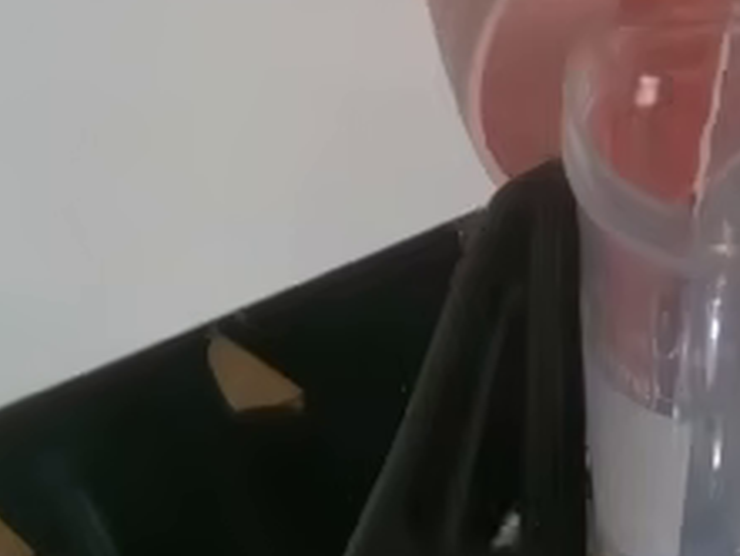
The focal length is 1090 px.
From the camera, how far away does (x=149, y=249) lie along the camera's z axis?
34.7 centimetres

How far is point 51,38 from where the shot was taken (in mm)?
267

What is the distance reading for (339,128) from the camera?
0.34 m

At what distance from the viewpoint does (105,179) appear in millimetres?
314

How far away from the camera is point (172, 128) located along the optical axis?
12.12 inches

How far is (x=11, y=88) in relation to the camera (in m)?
0.27

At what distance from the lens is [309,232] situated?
376 millimetres

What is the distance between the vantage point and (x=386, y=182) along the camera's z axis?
14.69 inches

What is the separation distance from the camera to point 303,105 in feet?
1.06
